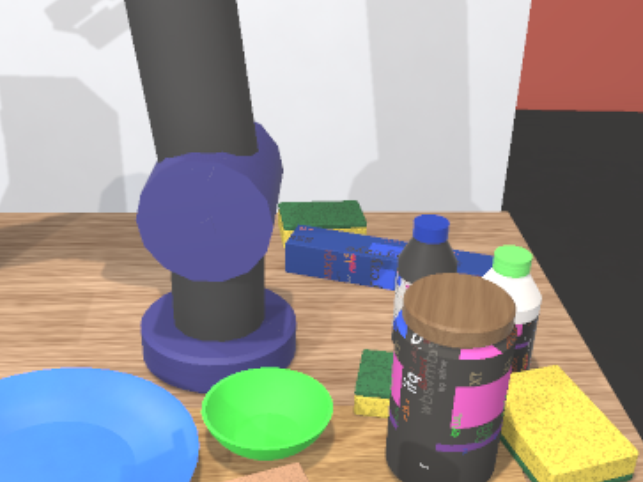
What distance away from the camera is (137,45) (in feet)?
2.023

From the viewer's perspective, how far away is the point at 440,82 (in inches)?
39.94

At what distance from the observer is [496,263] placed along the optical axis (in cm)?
67.7

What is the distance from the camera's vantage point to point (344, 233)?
890mm

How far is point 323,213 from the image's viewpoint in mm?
941
